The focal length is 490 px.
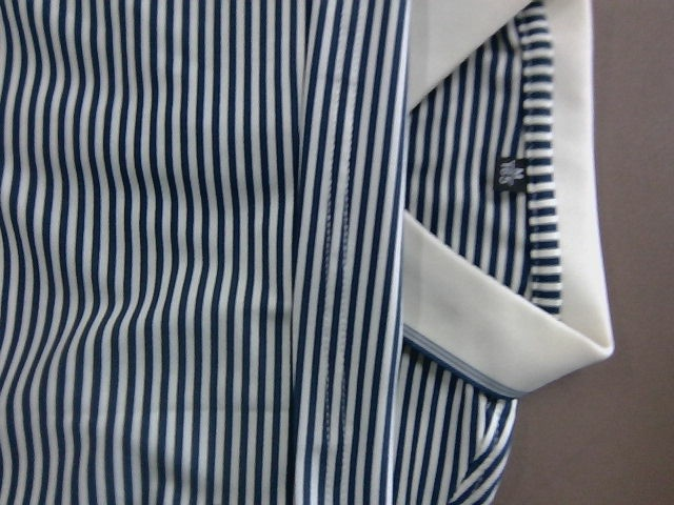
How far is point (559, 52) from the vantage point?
0.19 meters

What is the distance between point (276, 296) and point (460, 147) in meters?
0.10

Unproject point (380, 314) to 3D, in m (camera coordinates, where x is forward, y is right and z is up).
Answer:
(0.186, 0.016, -0.024)

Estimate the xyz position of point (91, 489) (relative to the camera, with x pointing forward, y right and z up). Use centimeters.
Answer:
(18.5, -9.4, -9.1)

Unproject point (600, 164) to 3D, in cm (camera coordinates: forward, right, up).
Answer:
(20.5, 11.0, 3.6)

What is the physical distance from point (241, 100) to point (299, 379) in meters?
0.11

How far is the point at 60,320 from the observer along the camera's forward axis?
18.9 cm

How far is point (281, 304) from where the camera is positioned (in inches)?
7.50

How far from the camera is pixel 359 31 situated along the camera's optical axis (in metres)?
0.19

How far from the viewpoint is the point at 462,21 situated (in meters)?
0.19

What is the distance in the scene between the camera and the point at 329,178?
0.19 m

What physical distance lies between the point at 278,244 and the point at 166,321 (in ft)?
0.17

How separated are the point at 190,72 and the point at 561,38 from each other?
0.485 ft

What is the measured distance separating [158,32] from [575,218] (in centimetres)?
18.1

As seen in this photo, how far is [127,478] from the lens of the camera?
186mm

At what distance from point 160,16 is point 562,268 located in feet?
0.61

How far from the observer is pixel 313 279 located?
187mm

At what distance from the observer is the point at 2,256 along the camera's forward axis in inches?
7.49
